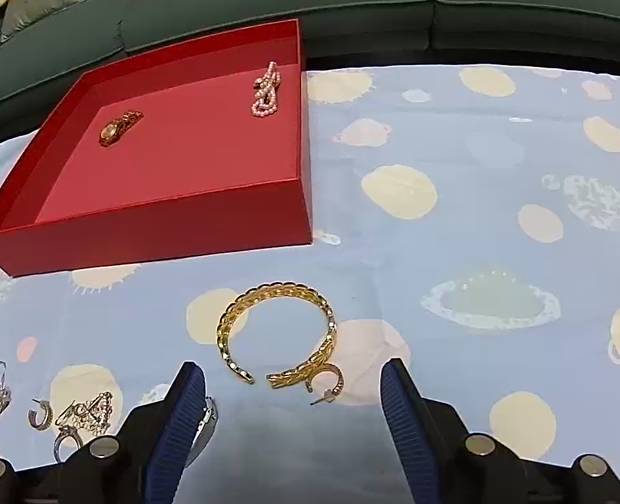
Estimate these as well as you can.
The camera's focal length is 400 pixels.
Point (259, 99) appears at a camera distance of 32.8 centimetres.
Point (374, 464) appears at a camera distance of 15.1 centimetres.
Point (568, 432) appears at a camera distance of 14.2 centimetres.
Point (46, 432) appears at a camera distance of 17.4 centimetres.
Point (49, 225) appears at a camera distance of 20.6 centimetres.
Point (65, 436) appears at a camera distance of 17.1 centimetres.
